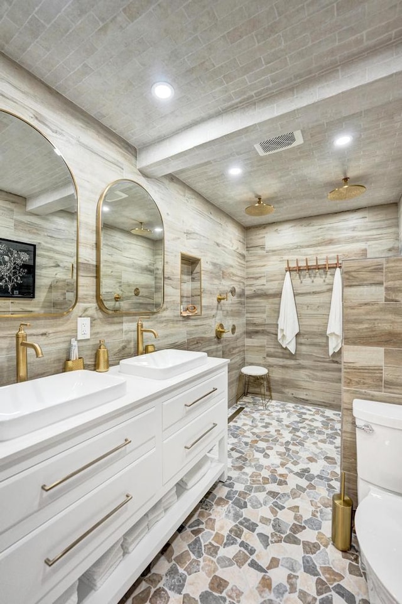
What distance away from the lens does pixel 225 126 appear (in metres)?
1.68

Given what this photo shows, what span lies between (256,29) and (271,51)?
14 cm

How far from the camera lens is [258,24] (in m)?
1.15

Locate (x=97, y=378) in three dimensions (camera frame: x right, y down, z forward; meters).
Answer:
(-0.53, 0.39, 1.36)

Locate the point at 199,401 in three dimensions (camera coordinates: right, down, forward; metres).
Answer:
(-0.01, 0.61, 1.63)

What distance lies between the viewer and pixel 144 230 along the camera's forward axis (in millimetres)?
2107

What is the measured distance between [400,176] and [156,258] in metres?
2.40

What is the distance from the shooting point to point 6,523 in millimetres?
748

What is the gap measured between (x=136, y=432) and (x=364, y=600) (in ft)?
4.18

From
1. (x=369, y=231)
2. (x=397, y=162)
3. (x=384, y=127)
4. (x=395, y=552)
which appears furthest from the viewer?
(x=369, y=231)

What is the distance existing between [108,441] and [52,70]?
5.97 ft

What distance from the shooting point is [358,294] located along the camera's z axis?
159 cm

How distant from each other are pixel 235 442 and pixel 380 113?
282 centimetres

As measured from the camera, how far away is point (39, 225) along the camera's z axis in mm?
1413

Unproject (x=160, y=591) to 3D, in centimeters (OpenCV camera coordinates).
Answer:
(-19, 135, 124)

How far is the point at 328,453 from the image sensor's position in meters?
2.40

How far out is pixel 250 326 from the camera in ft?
12.9

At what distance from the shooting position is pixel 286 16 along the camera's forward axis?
1.12 m

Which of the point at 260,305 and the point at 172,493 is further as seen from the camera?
the point at 260,305

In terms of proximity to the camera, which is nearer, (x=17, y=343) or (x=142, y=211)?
(x=17, y=343)

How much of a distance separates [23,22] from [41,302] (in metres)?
1.24

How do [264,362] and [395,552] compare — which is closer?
[395,552]

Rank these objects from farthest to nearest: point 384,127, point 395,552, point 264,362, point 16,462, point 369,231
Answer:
1. point 264,362
2. point 369,231
3. point 384,127
4. point 395,552
5. point 16,462
